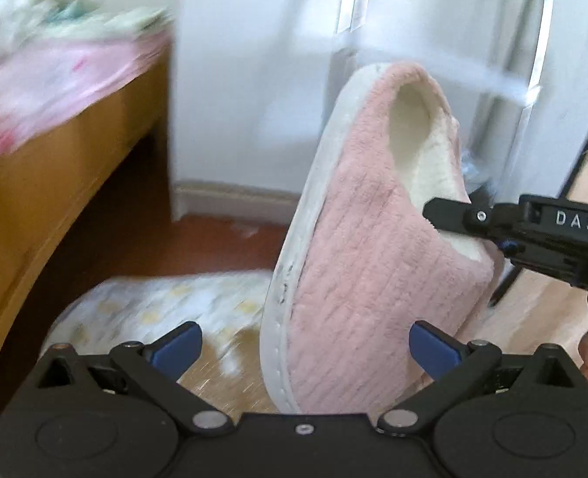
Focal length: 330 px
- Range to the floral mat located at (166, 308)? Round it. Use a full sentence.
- The range from the camera to the floral mat located at (166, 308) is 62 centimeters.
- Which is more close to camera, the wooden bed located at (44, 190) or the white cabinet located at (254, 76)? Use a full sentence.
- Between the wooden bed located at (44, 190) and the white cabinet located at (254, 76), the one that comes first in depth is the wooden bed.
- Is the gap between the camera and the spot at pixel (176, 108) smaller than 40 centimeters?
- no
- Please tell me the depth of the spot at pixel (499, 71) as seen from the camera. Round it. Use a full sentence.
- The camera is separated from the spot at pixel (499, 71) by 54 centimeters.
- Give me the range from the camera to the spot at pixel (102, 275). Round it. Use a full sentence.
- The z-distance from the camera to the spot at pixel (102, 275) is 66 centimeters.
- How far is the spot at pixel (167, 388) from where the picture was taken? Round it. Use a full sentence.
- Seen from the camera, the spot at pixel (167, 388) lies at a depth of 7 centimeters.
